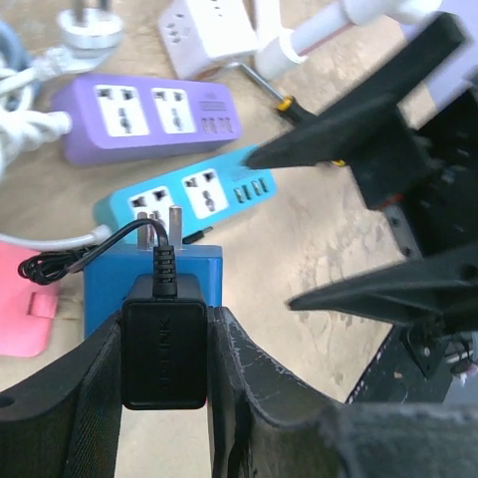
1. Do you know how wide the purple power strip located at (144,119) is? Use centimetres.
5.4
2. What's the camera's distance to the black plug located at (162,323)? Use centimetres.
12.7
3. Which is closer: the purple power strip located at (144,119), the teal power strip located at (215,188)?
purple power strip
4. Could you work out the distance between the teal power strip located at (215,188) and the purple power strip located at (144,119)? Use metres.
0.084
